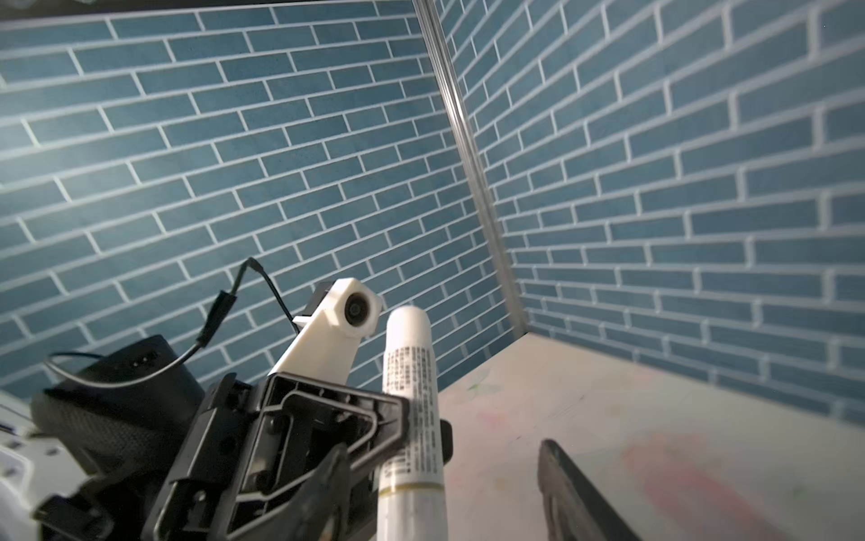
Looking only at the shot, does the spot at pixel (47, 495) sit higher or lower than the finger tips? Lower
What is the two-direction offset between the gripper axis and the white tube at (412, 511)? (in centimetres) Left by 0.8cm / down by 2.5cm
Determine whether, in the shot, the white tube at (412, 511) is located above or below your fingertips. Below
